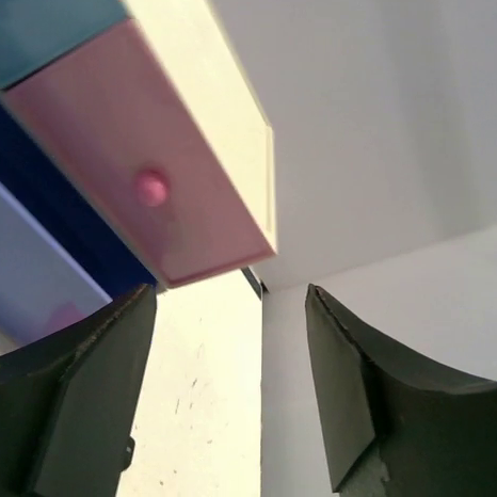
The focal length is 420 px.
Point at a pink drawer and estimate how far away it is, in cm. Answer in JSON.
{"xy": [105, 110], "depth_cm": 20.4}
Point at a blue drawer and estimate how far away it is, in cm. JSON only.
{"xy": [10, 28], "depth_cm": 18.1}
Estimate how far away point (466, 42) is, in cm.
51.7
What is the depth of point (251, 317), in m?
0.65
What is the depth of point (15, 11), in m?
0.18
